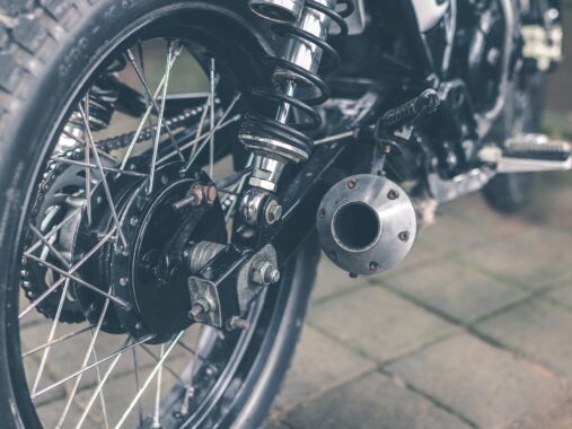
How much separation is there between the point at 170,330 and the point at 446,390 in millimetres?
970

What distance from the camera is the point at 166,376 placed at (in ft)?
7.90

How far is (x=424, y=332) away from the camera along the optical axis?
268cm

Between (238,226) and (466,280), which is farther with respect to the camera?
(466,280)

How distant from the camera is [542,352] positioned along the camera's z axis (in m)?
2.58

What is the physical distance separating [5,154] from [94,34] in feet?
0.78

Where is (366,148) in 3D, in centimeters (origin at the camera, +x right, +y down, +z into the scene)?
(18, -15, 201)

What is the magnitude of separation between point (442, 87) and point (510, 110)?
1077 mm

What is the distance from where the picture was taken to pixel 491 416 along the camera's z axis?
225 centimetres

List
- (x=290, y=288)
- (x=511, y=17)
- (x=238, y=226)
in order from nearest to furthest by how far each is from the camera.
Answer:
(x=238, y=226) → (x=290, y=288) → (x=511, y=17)

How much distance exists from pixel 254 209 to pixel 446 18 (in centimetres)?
78

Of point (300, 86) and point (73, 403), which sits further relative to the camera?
point (73, 403)

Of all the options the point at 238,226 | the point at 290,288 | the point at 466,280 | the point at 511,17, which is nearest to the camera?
the point at 238,226

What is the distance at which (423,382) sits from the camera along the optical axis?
2403 millimetres

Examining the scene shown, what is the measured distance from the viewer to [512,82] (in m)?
2.93

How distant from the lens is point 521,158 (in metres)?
2.53

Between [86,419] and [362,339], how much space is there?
87cm

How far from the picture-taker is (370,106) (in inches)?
80.4

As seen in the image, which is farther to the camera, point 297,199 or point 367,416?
point 367,416

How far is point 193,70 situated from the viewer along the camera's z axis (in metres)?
5.48

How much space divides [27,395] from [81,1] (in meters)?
0.62

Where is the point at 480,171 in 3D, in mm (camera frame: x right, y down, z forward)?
(538, -121, 2450)

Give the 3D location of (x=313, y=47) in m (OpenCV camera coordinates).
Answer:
(0.05, -0.32, 1.67)
